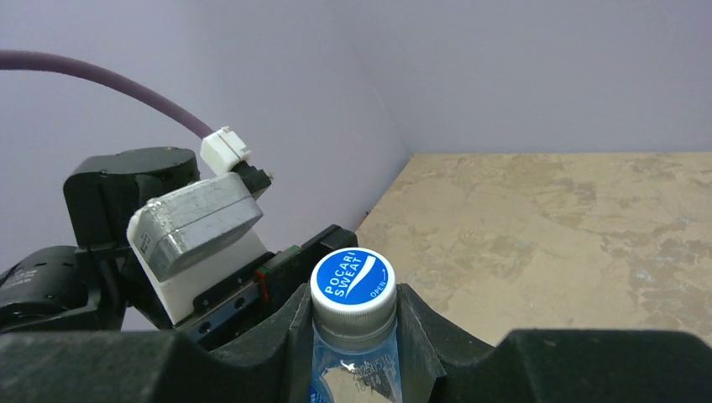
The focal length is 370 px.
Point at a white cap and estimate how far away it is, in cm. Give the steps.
Location: (352, 283)
Edge pixels: (353, 248), (353, 347)
Apparent span = 347 - 248 = 99 px
Physical span ≈ 3.4 cm
Depth = focal length · physical span / apparent span = 370 · 3.4 / 99 = 12.7 cm
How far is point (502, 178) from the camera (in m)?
0.715
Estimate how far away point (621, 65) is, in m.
0.527
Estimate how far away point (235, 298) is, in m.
0.185
